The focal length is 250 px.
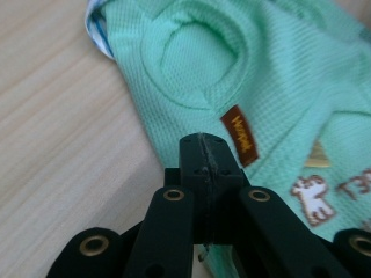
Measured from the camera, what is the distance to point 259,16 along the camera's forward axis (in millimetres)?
143

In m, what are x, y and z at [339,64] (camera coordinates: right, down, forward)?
(0.084, -0.041, 0.139)

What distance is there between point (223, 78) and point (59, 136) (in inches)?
3.79

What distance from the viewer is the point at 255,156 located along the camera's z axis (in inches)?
4.63

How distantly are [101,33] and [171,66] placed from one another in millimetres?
50

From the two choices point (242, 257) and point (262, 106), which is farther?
point (262, 106)

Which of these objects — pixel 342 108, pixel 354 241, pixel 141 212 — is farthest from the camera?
pixel 342 108

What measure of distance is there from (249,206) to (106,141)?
0.299ft

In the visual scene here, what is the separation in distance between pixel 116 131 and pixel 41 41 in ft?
0.274

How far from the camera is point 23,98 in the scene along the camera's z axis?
0.140m

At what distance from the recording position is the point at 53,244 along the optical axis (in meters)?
0.112

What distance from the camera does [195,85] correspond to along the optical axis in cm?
14.4

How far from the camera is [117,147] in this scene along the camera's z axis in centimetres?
13.2

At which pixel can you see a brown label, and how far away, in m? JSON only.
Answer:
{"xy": [240, 136], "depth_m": 0.116}

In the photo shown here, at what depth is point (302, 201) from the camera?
0.127 meters

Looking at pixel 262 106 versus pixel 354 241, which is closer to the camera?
pixel 354 241

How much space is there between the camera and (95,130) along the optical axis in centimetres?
13.5

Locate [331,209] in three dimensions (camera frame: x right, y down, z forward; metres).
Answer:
(0.072, 0.035, 0.127)
